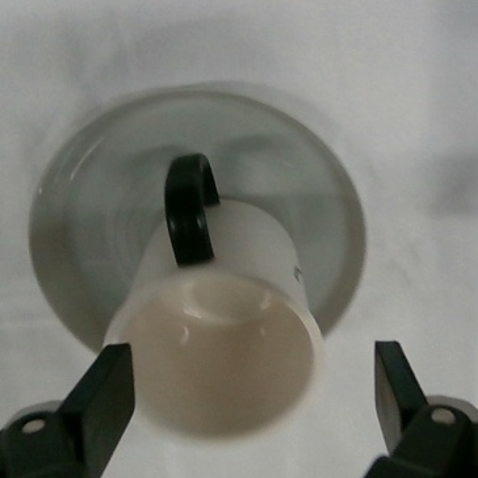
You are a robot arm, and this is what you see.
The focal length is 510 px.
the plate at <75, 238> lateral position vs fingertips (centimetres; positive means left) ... +10.6
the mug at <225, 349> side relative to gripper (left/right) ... left
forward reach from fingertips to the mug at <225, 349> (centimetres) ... 11.3
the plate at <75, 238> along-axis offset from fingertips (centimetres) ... 12.2
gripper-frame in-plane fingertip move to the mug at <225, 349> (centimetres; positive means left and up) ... (+2.2, -5.1)
